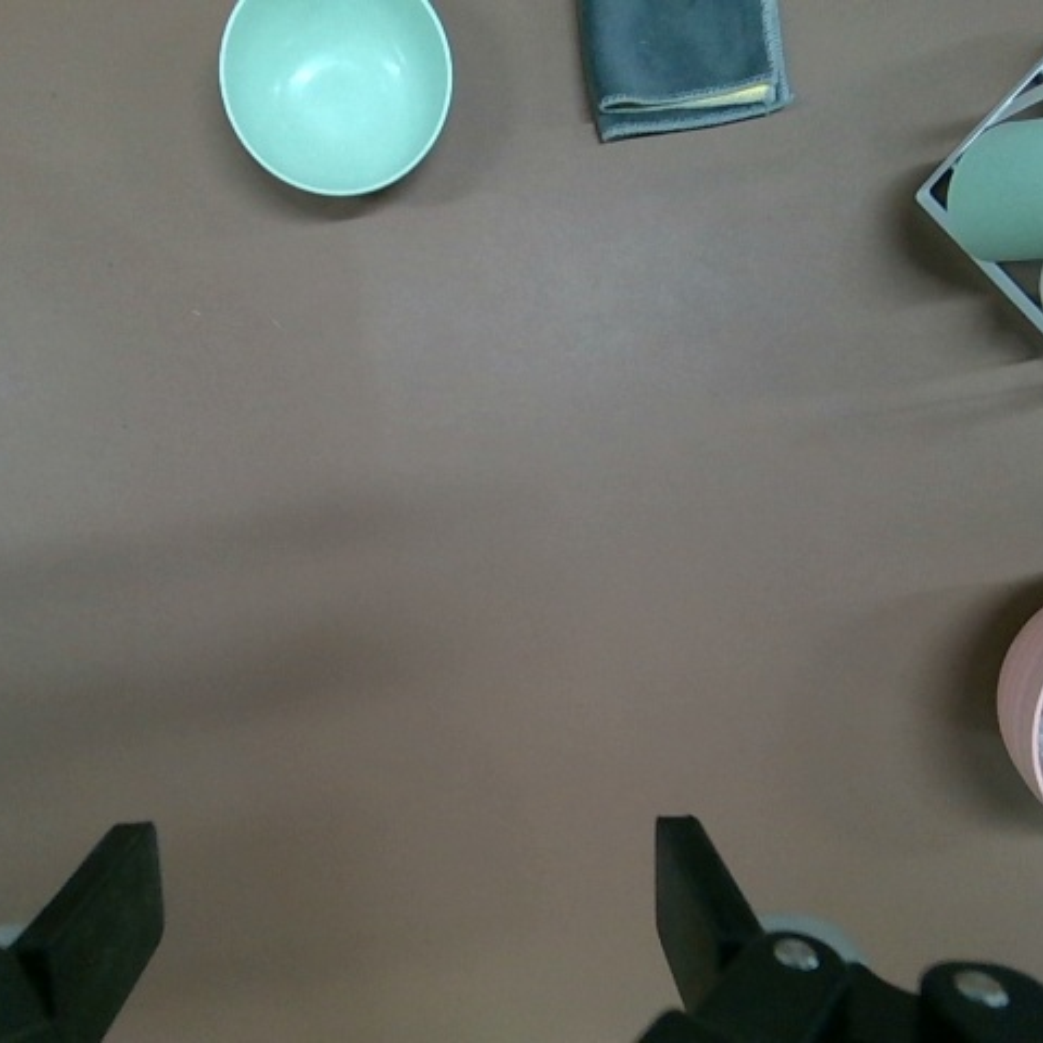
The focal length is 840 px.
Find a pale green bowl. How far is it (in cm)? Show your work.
Location: (333, 85)
Endpoints: (222, 97), (448, 97)
Size in pixels = 448 - 222 = 226 px
Physical size ≈ 13.4 cm
Depth = focal length * physical size / size in pixels = 840 * 13.4 / 226 = 49.8 cm
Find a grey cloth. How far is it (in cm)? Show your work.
Location: (670, 64)
Endpoints: (587, 71), (781, 43)
Size in pixels = sqrt((781 - 587)^2 + (71 - 43)^2) = 196 px
Physical size ≈ 12.5 cm
Depth = focal length * physical size / size in pixels = 840 * 12.5 / 196 = 53.6 cm
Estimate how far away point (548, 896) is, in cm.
62.4
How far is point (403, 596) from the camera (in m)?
0.59
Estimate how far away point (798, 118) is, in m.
0.54
